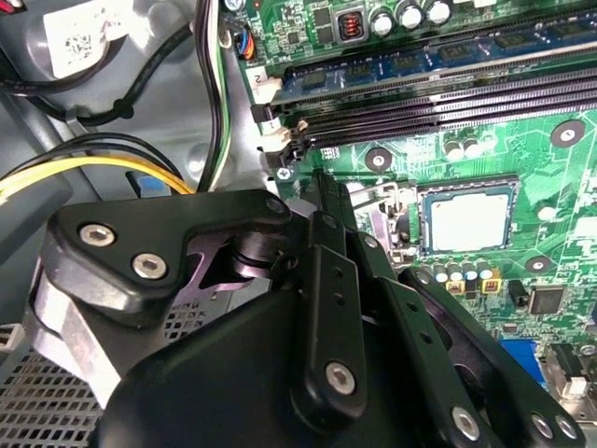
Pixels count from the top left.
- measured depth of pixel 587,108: 5.3 inches
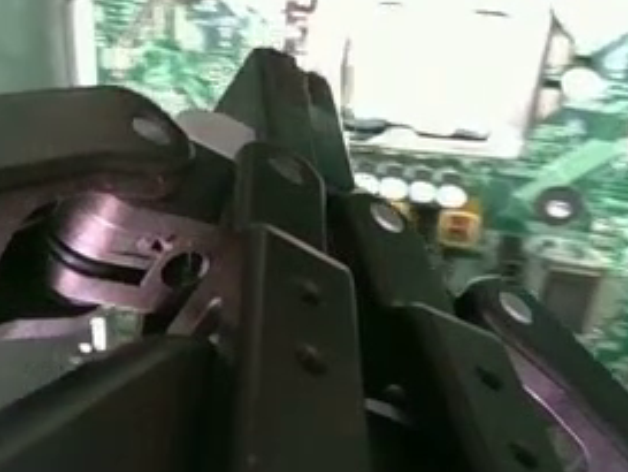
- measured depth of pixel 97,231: 4.3 inches
